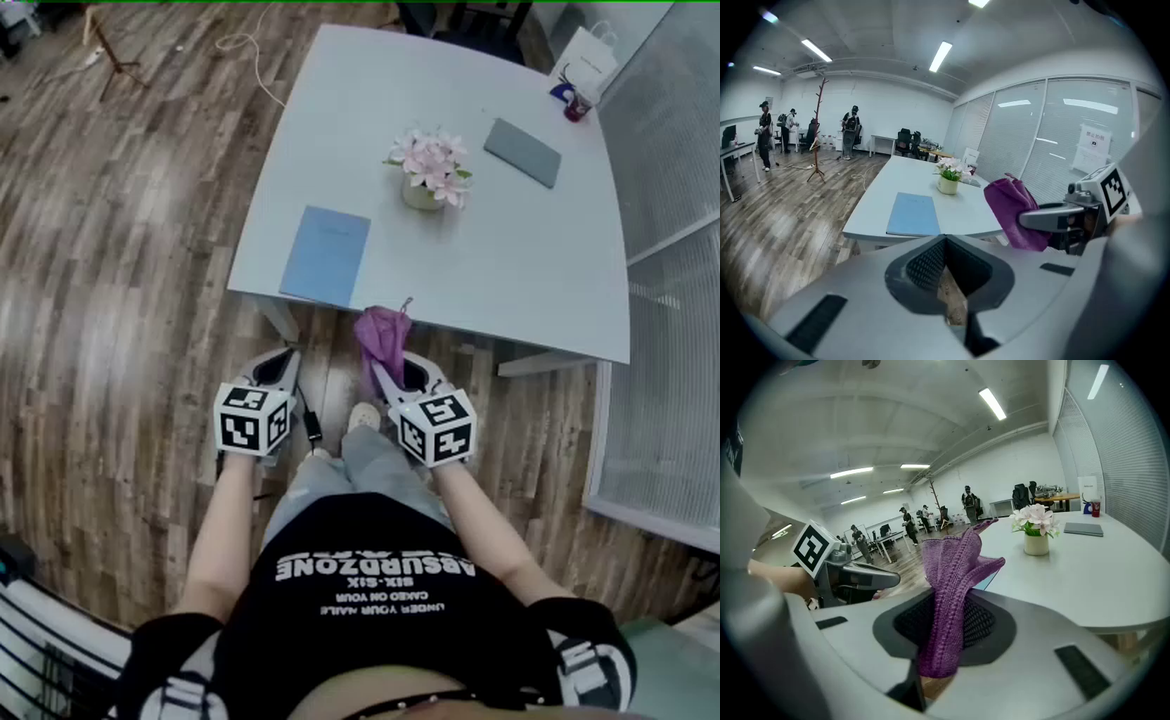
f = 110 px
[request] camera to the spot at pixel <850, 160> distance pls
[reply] 2.51 metres
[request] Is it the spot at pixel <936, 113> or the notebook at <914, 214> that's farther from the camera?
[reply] the spot at pixel <936, 113>
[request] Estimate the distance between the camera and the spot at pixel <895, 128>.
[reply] 3.53 metres
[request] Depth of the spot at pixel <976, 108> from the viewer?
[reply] 2.29 metres
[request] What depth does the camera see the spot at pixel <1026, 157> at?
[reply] 1.13 metres
